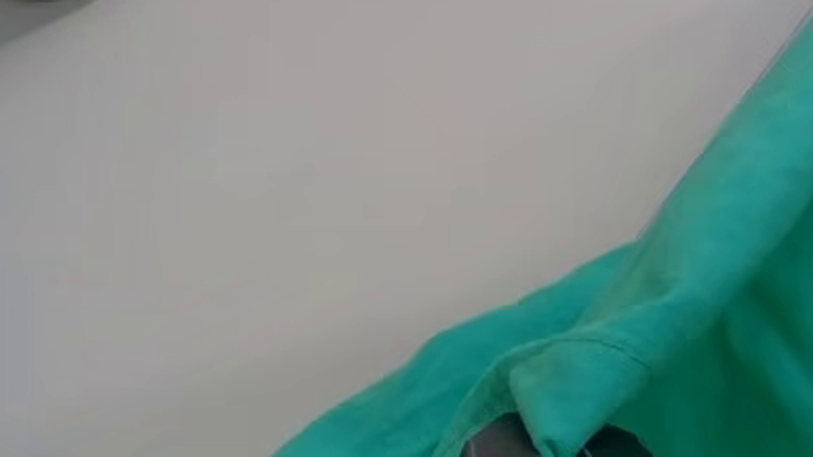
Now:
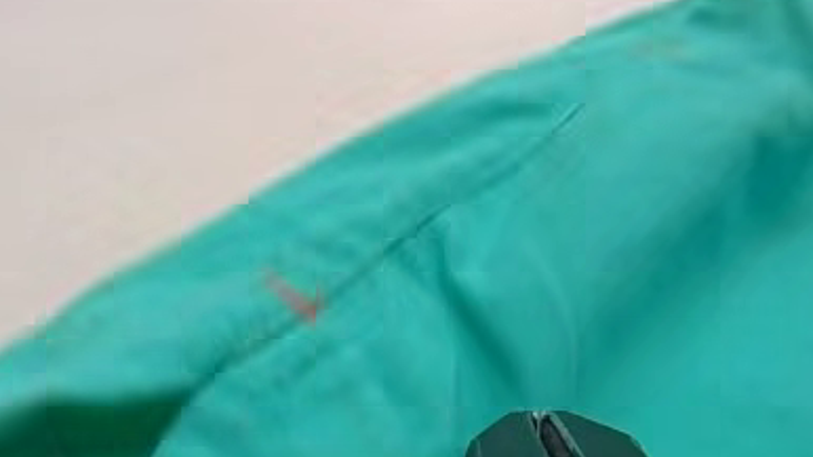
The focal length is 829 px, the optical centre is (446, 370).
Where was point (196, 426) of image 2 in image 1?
moved
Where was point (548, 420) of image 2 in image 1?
moved
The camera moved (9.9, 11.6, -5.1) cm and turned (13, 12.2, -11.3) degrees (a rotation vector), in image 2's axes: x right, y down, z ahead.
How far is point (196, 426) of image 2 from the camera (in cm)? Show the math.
In image 1: it moved, so can't triangulate
Estimated depth ~ 9.5 cm
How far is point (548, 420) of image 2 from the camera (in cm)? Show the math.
In image 1: it moved, so can't triangulate
Estimated depth ~ 8.4 cm
